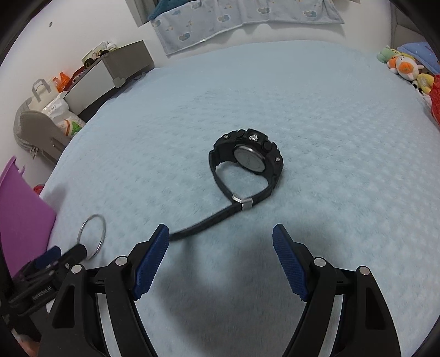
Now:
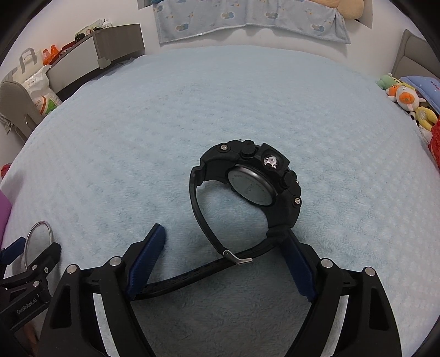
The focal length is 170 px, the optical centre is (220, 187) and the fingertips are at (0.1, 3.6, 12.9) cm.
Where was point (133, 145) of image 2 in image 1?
[167, 147]
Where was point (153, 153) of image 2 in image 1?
[184, 150]
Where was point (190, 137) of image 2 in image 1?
[211, 135]
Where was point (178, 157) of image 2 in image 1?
[203, 150]
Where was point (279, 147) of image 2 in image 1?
[275, 132]
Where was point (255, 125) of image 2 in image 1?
[259, 119]
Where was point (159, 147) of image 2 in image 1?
[188, 145]
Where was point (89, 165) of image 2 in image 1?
[133, 166]
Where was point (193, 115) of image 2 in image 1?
[211, 117]
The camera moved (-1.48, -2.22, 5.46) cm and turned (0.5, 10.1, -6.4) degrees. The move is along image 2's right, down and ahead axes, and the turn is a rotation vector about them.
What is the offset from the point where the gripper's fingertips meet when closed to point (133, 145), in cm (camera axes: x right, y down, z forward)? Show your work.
In image 1: (167, 147)
Lens distortion: too large to triangulate
Depth ≈ 16.4 cm
Right of the camera ≈ -9.6 cm
Down from the camera ≈ -4.6 cm
Offset = (right, down, depth) − fingertips = (-9.6, -4.6, 16.4) − (0.1, 3.6, 12.9) = (-9.7, -8.2, 3.5) cm
Between the fingers? no
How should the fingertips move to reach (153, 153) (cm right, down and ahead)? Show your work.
In image 1: (184, 150)
Lens distortion: small
Without the rotation = (184, 150) rotated by (-0.5, -10.1, 6.4) degrees = (156, 144)
Parallax in y = 144 − 153 = -9 px, too small to triangulate
Depth ≈ 15.2 cm
Right of the camera ≈ -6.5 cm
Down from the camera ≈ -3.3 cm
Offset = (right, down, depth) − fingertips = (-6.5, -3.3, 15.2) − (0.1, 3.6, 12.9) = (-6.6, -6.9, 2.3) cm
Between the fingers? no
